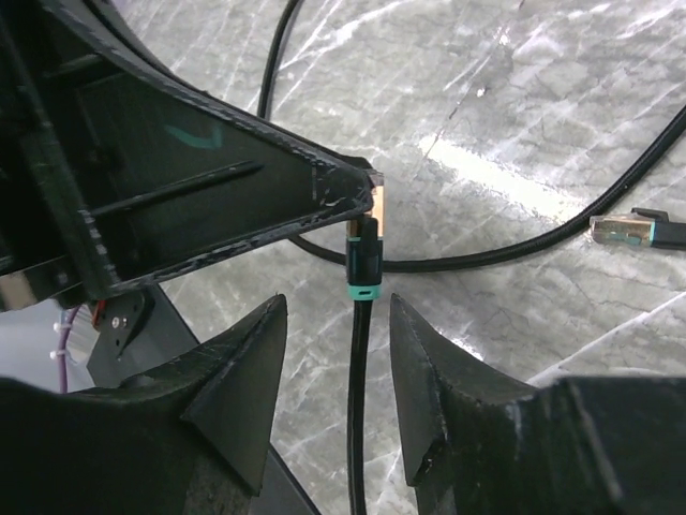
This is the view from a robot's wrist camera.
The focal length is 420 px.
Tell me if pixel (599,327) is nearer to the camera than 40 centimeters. yep
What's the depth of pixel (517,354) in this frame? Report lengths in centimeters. 20.2 centimeters
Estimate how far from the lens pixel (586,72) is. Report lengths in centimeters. 20.4 centimeters
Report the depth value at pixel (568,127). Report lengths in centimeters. 20.5 centimeters
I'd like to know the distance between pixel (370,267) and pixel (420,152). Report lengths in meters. 0.133 meters
